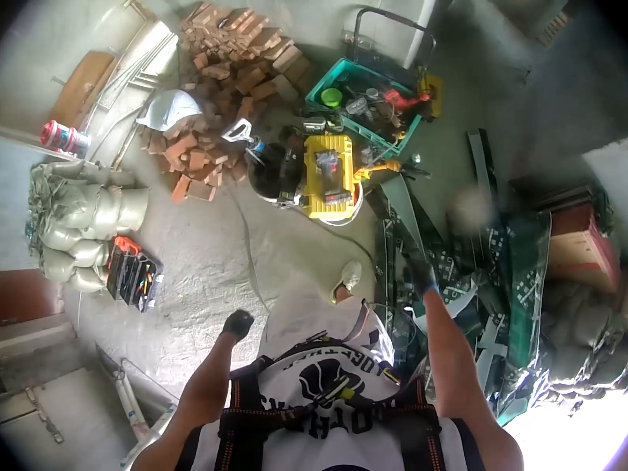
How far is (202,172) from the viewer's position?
1412 millimetres

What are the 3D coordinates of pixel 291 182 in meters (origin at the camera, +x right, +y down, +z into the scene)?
(-0.106, -0.245, 1.097)

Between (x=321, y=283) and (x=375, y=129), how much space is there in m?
0.94

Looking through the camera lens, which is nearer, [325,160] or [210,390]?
[210,390]

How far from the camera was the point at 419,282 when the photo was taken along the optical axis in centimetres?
129.7

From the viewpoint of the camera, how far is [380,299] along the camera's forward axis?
1362 mm

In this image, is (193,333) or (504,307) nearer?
(504,307)

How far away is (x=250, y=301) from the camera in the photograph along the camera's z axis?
1.49 metres

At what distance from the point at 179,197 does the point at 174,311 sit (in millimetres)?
864

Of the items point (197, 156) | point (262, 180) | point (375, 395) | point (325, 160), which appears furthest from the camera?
point (197, 156)

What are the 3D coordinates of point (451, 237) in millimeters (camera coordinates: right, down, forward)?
(848, 13, 1310)

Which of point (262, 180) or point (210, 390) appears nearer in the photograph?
point (210, 390)

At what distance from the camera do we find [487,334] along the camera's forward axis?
1.04 meters

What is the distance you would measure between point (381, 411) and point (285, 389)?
0.13 meters

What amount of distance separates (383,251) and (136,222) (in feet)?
5.92

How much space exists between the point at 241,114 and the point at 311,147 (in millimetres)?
754

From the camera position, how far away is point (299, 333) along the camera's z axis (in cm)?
59.4

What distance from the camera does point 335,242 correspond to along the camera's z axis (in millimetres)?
1449

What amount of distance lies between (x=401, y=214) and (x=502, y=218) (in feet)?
2.09

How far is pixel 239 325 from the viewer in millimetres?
666

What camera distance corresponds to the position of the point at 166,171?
1525mm

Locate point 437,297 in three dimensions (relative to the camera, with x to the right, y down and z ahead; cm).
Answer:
(31.7, 16.0, 54.7)

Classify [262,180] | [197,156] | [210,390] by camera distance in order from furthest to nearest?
[197,156] > [262,180] > [210,390]
